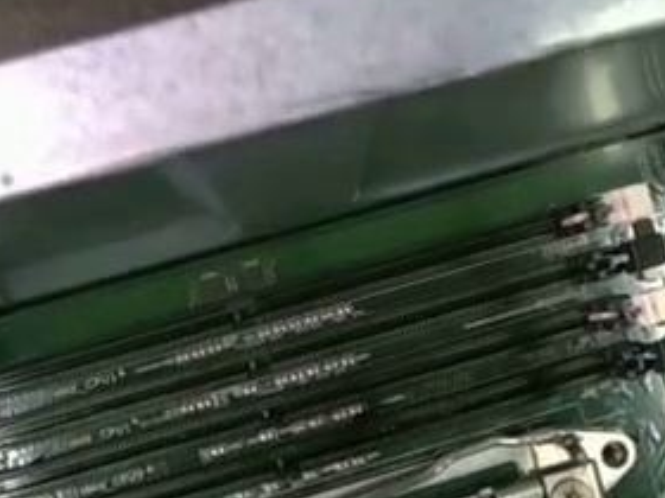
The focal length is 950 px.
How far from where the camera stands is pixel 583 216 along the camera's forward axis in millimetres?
189

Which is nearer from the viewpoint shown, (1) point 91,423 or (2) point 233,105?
(2) point 233,105

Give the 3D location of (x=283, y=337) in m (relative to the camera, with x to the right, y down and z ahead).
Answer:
(-0.010, 0.018, 0.192)

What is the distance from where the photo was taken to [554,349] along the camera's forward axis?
192 millimetres

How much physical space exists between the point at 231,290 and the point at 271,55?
14.9 centimetres

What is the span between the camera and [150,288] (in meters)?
0.19

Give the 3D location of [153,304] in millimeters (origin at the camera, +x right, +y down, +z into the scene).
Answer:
(-36, 11, 193)

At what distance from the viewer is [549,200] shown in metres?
0.20

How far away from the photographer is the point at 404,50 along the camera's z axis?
0.154 ft

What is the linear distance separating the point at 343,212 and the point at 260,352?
0.03 m

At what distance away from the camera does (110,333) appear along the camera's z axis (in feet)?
0.63

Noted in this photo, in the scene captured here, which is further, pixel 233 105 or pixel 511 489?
pixel 511 489

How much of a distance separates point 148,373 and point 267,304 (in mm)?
28

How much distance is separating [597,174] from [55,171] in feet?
0.54

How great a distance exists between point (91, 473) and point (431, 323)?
74 millimetres

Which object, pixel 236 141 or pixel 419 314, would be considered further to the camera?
pixel 419 314

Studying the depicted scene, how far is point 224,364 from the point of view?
0.629 feet

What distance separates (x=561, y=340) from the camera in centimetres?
19.2

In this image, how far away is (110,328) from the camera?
0.632 ft

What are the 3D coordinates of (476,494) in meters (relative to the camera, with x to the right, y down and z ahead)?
(0.029, 0.050, 0.187)
